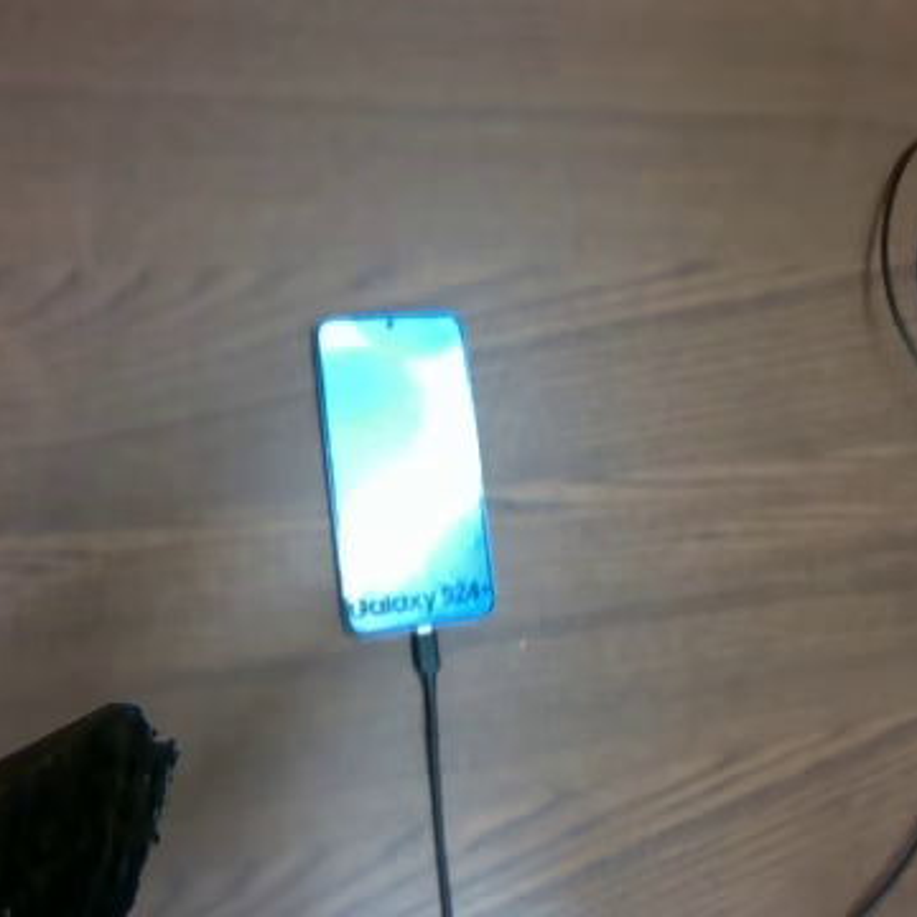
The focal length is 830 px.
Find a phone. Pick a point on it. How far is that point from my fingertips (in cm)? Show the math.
Where the fingertips would meet: pixel (554, 753), depth: about 9.5 cm
Phone: pixel (393, 357), depth: about 41.5 cm
Forward = object depth - fingertip depth = 41.5 - 9.5 = 32.0 cm
Right of the fingertips: about -8.4 cm
Down from the fingertips: about -8.5 cm
Total distance = sqrt(forward^2 + right^2 + down^2) = sqrt(32.0^2 + (-8.4)^2 + (-8.5)^2) = 34.2 cm
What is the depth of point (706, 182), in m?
0.50
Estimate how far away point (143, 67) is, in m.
0.40
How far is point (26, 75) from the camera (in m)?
0.38
